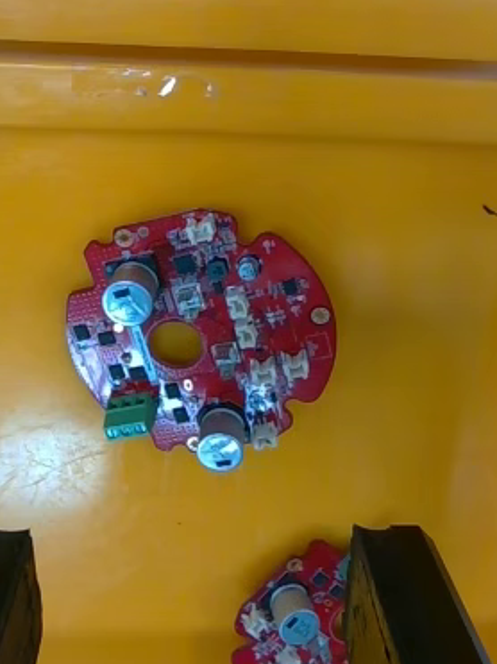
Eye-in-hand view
how far behind the spot at (88, 188), depth-wise, is the spot at (120, 548)?
[1] 2.0 inches [2] 2.8 inches
Answer: 2
Tell me the distance between the camera and the spot at (43, 484).
[1] 10.7 inches [2] 18.8 inches
Answer: 1
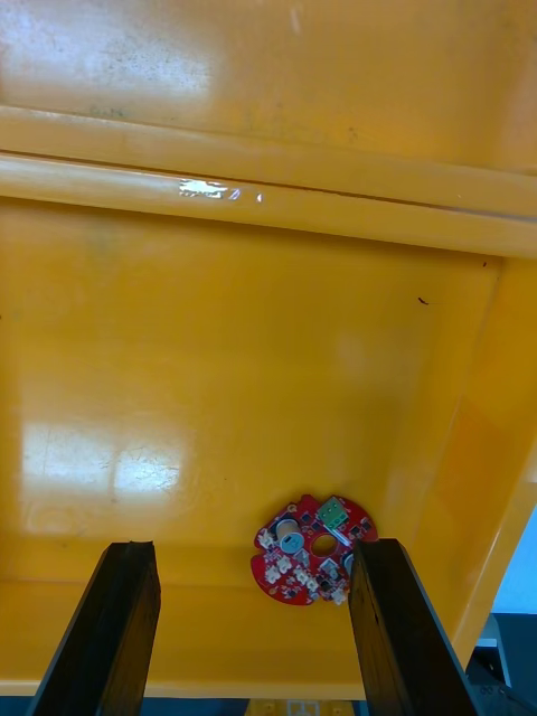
how far behind the spot at (323, 21), depth-wise, is the spot at (511, 284)?
[1] 2.7 inches [2] 1.0 inches [3] 1.6 inches
Answer: 3
Tell me the distance between the camera and the spot at (262, 160).
[1] 3.7 inches [2] 6.5 inches
Answer: 2
